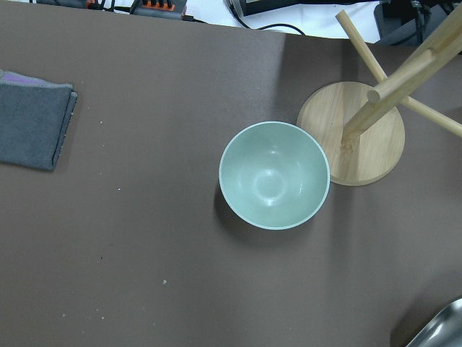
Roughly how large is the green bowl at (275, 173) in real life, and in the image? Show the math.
Physical size ≈ 13.5 cm
Opposite edges: (235, 136), (313, 215)
Size in the image = √((313 − 235)² + (215 − 136)²) = 111 px
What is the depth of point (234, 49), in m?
0.505
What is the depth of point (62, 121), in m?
0.469
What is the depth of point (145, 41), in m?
0.508
